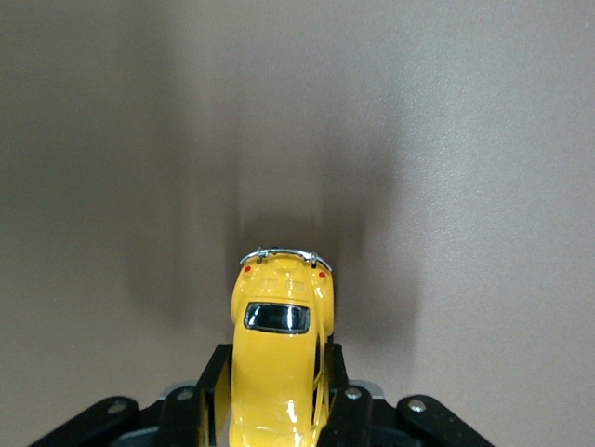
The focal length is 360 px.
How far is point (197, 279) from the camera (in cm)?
17.7
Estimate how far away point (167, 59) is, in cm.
15.8
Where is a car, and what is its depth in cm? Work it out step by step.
Location: (282, 298)
Endpoints: (234, 347), (324, 348)
Size in pixels = sqrt((324 - 234)^2 + (348 - 347)^2) = 90 px
Physical size: about 3.6 cm
Depth = focal length * physical size / size in pixels = 360 * 3.6 / 90 = 14.4 cm
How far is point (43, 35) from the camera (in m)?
0.16
